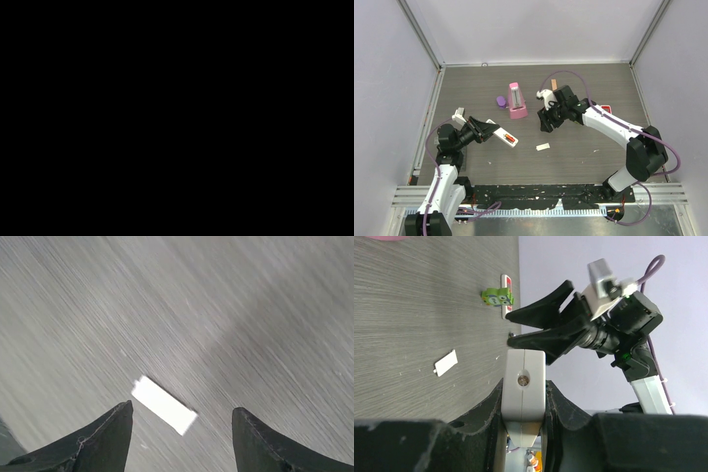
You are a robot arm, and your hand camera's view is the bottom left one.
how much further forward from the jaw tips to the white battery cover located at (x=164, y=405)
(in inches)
2.8in or so.

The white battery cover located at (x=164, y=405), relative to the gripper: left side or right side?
Left, I think.

